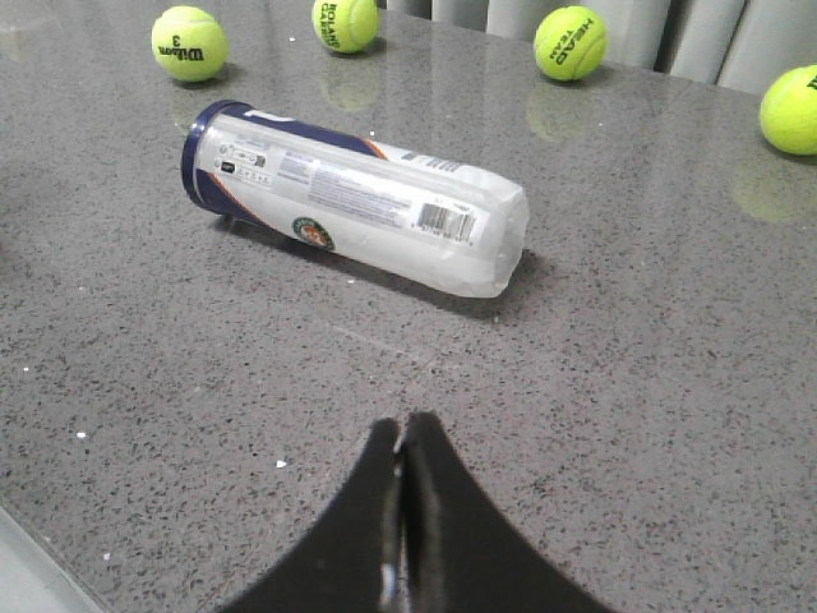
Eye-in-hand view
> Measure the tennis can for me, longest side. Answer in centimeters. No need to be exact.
22 centimeters
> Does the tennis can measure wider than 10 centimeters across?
no
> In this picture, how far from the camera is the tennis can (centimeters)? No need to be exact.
36 centimeters
